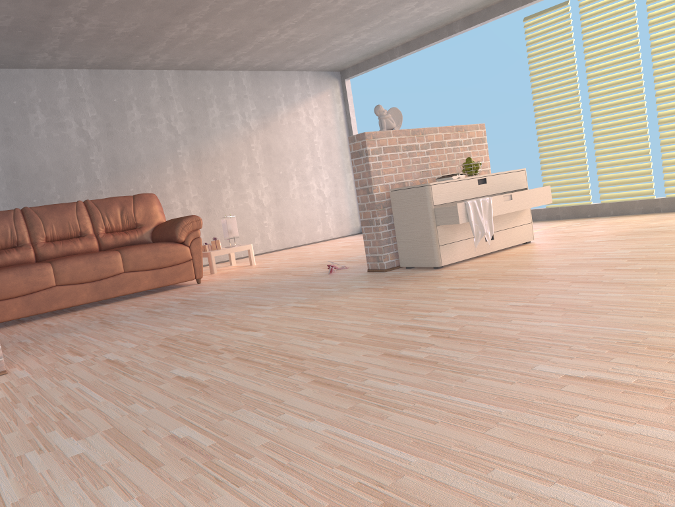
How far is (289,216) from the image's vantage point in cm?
824

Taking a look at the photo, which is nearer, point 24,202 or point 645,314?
point 645,314

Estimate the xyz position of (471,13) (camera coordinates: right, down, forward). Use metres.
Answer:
(1.56, -2.78, 6.78)

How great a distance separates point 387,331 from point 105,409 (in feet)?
3.87

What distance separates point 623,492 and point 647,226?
4.23m

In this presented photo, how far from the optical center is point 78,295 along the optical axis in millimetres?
4903

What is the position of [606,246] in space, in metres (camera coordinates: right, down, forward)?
(1.84, -0.05, 4.01)

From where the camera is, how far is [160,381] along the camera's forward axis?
7.61ft

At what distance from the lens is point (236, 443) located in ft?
5.18

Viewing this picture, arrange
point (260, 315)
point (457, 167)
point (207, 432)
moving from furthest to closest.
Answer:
1. point (457, 167)
2. point (260, 315)
3. point (207, 432)

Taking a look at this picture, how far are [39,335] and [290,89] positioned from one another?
5.38 m

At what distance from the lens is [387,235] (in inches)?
175

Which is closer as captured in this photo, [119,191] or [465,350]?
[465,350]

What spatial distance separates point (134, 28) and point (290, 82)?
306 cm

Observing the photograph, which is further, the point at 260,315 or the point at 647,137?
the point at 647,137

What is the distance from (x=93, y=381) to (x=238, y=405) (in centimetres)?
93

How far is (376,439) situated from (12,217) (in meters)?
4.97

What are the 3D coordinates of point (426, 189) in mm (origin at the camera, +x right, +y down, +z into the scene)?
(626, -446, 4097)

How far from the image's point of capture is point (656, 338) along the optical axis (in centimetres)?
191

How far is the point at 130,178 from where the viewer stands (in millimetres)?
6908

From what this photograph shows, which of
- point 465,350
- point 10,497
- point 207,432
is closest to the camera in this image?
point 10,497

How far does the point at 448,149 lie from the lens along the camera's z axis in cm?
488

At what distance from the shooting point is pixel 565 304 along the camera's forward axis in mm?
2558
